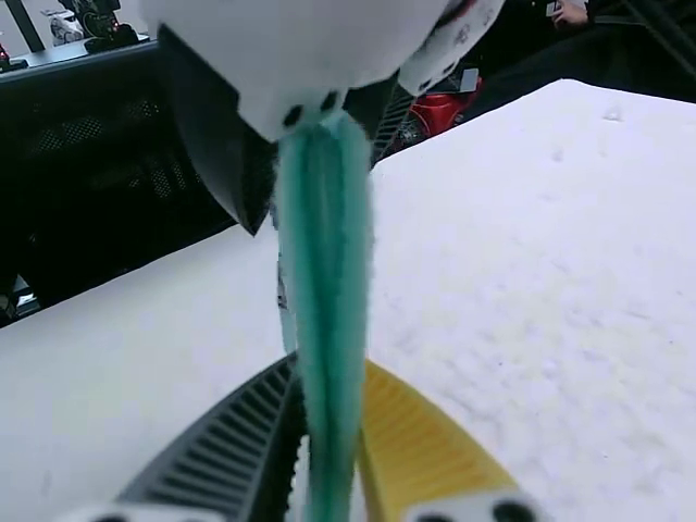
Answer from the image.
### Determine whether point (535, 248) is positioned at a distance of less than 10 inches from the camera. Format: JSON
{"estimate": false}

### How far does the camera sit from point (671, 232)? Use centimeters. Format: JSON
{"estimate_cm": 39.4}

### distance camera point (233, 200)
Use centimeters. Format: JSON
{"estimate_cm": 12.1}

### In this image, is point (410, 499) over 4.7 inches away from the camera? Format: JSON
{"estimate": false}

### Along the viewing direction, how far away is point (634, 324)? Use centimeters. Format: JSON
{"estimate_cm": 32.6}

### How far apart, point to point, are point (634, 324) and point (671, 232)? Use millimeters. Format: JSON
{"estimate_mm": 117}

